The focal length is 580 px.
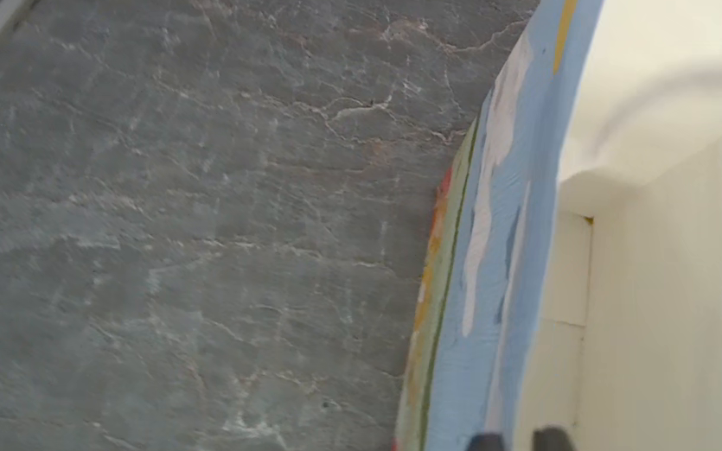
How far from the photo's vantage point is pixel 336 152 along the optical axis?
387 millimetres

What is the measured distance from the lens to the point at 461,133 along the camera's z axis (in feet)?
1.287

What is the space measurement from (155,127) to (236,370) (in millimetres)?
143

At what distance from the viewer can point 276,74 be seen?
39.7cm

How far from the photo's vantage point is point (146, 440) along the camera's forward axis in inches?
13.83

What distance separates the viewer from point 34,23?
1.303 feet

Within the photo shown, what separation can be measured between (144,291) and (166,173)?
64 millimetres

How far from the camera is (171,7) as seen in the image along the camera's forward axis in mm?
404

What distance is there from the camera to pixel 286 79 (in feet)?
1.300

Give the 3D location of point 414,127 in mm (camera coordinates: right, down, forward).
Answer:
(37, -62, 393)

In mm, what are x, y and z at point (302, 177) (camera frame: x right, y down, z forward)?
(-33, -29, 383)

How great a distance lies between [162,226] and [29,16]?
0.148 m

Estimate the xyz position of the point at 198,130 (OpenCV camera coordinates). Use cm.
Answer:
(-9.4, -5.7, 38.7)

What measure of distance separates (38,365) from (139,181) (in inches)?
3.82

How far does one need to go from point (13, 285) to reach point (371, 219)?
185mm

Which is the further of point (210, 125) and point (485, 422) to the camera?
point (210, 125)

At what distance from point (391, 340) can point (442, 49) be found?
0.188 metres

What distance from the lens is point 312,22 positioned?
0.406 meters

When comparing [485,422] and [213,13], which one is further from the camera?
[213,13]

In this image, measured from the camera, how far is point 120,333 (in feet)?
1.187
